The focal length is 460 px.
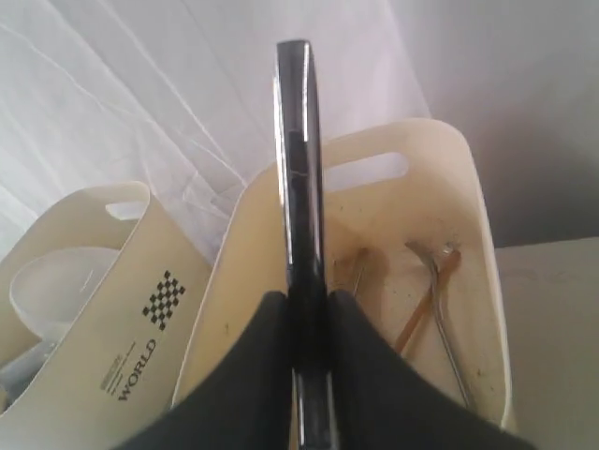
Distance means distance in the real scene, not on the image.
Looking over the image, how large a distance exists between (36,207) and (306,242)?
61.0 cm

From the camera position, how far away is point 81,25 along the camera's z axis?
0.393m

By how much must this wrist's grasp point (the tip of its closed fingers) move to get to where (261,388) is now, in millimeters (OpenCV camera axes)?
(-5, -2, -46)

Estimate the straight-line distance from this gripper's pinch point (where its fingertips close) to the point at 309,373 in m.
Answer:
0.034

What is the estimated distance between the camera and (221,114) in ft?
1.432

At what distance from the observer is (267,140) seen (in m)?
0.450

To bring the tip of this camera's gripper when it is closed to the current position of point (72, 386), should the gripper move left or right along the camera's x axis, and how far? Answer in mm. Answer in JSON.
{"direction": "left", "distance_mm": 166}

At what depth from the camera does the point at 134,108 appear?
44.9cm

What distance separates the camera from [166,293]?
0.437 metres

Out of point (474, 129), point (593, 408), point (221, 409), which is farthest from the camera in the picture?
point (474, 129)

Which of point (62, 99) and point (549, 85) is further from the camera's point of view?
point (62, 99)

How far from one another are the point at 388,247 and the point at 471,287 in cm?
8.4

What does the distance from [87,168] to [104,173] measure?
0.019 m

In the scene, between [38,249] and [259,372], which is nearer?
[259,372]

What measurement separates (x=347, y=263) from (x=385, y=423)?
40.2 cm

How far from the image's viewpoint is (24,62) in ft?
1.425

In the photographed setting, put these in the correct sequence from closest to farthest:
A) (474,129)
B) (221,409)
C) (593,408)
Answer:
1. (221,409)
2. (593,408)
3. (474,129)

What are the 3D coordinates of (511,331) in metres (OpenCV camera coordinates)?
(0.168, 0.099, 0.366)

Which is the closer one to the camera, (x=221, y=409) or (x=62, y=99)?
(x=221, y=409)

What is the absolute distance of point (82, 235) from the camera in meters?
0.500

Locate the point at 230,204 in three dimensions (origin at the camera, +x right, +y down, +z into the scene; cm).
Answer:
(-7.8, 0.0, 53.2)

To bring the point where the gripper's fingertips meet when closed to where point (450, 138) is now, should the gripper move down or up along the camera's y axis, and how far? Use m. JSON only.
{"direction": "up", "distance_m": 0.080}

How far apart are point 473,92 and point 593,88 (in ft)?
0.274

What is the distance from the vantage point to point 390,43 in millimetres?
355

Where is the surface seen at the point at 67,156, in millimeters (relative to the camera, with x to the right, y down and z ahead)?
(-258, -55, 522)

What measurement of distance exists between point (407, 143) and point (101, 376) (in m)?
0.306

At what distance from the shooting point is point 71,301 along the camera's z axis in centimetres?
39.7
